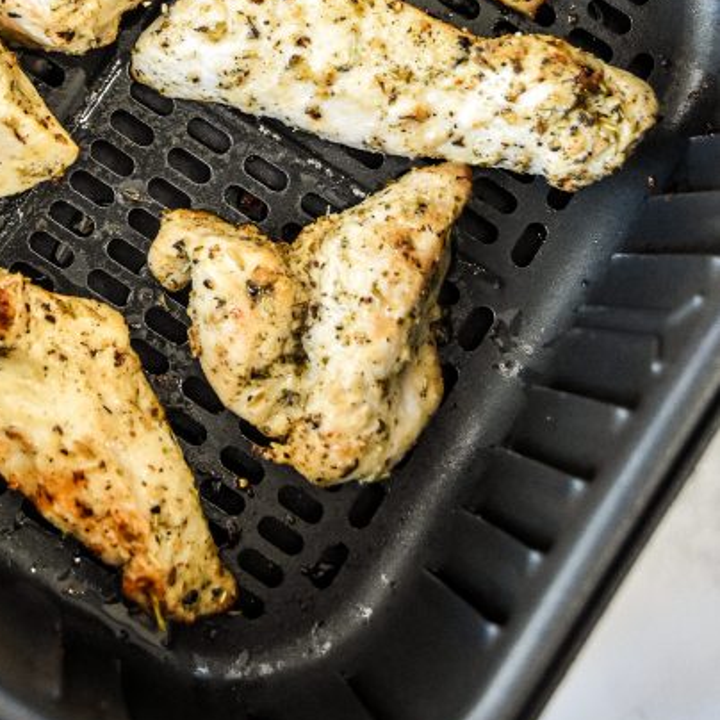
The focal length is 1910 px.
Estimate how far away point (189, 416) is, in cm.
42.2
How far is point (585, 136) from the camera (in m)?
0.416
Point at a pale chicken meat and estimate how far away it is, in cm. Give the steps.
Location: (389, 73)
Opposite edges: (155, 22), (644, 132)
Span in pixels = √((644 − 155)² + (132 − 22)²) = 501 px
Actual span ≈ 11.0 cm
Distance = focal length × actual span / span in pixels = 1910 × 11.0 / 501 = 41.9 cm
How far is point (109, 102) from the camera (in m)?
0.434
